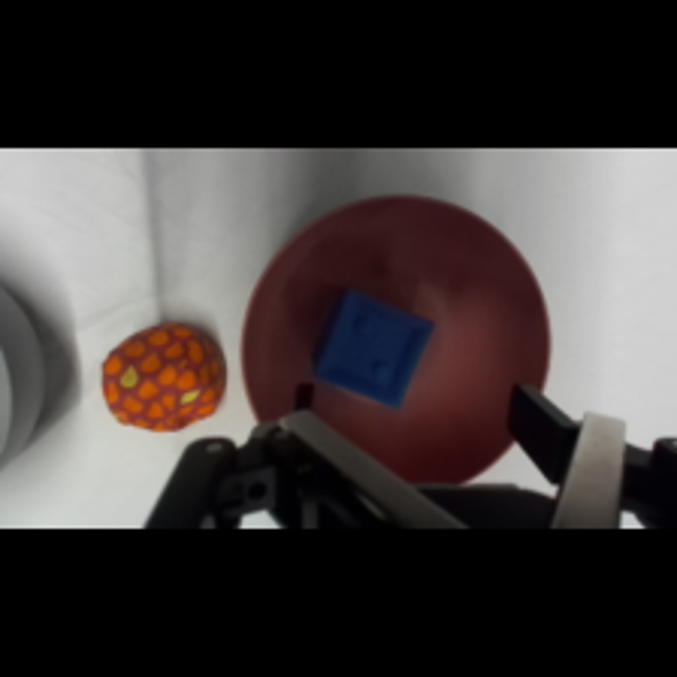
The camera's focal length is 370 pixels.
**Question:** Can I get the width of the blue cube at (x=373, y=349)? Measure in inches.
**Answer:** 2.2 in.

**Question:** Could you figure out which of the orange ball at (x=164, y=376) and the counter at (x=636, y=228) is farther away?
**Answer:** The counter.

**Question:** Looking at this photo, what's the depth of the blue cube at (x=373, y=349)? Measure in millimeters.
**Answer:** 219 mm.

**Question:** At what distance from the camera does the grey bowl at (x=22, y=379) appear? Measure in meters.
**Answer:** 0.207 m.

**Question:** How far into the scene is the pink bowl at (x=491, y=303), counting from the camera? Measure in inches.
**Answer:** 9.1 in.

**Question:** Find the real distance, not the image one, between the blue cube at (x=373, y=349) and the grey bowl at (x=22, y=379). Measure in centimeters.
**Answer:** 20.1 cm.

